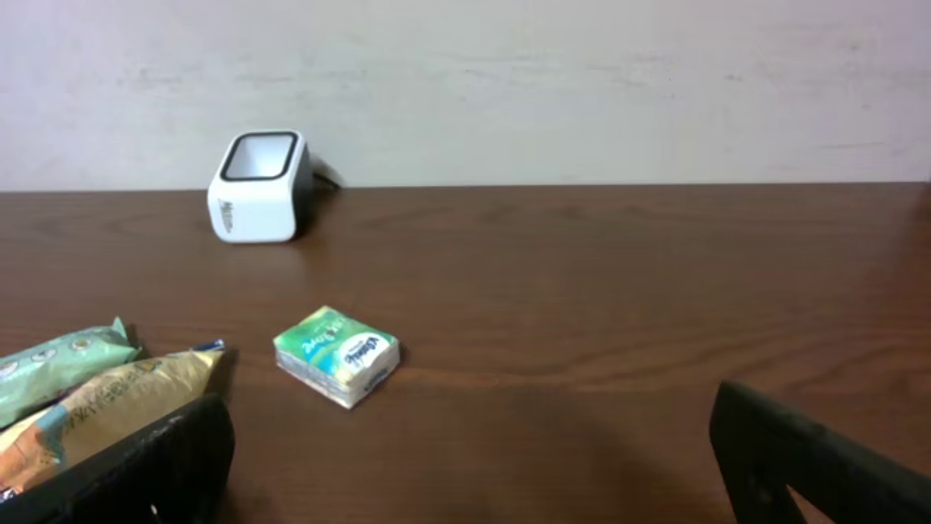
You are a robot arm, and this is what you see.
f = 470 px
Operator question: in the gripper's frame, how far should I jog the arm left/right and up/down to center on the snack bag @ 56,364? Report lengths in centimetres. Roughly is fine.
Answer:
26 cm left / 11 cm down
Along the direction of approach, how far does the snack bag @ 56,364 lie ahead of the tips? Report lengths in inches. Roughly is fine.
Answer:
~7 in
